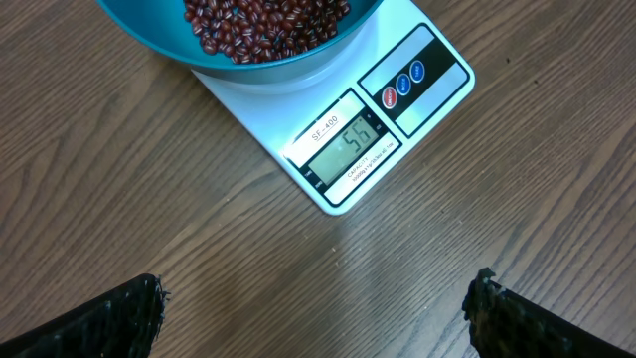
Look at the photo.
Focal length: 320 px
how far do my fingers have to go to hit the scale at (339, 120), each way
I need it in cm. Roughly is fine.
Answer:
1 centimeter to the right, then 1 centimeter up, then 15 centimeters forward
